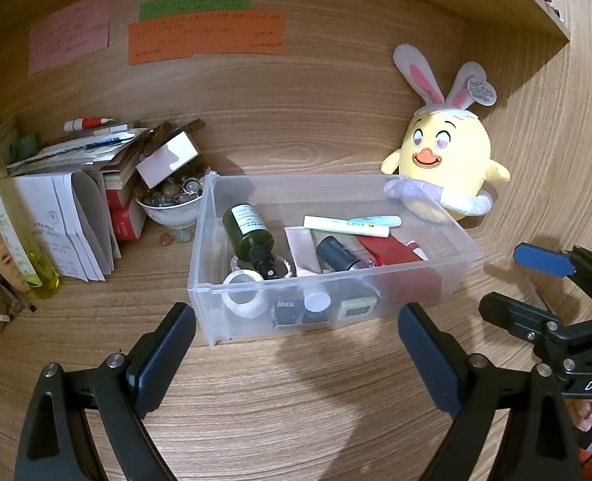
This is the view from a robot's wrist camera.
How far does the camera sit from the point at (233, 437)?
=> 5.8 inches
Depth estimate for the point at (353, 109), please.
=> 14.3 inches
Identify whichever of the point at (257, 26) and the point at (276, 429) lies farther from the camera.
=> The point at (257, 26)
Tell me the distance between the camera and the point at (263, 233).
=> 9.9 inches
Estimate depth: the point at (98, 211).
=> 8.8 inches
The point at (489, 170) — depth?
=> 11.0 inches
